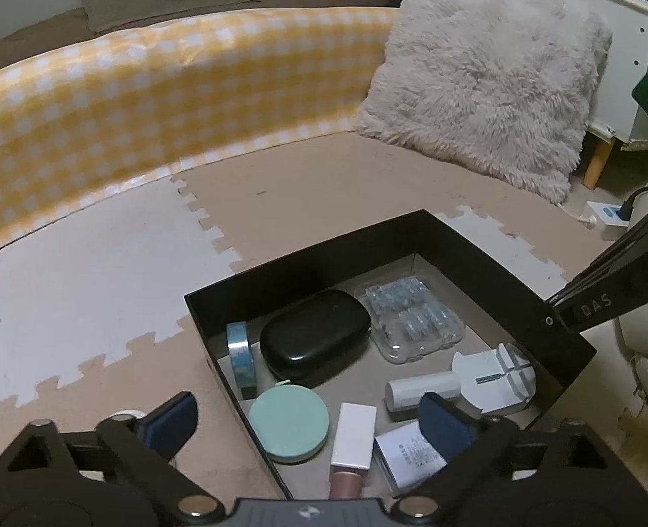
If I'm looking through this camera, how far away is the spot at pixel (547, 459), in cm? I'd estimate 6.8 cm.
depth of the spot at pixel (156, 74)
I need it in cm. Estimated at 38.2 cm.
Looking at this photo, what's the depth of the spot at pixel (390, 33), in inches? 20.7 in or so.
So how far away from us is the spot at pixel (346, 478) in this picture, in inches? Maybe 6.6 in.
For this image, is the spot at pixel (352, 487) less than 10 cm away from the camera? No.
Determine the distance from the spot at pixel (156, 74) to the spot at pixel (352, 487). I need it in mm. ~465 mm
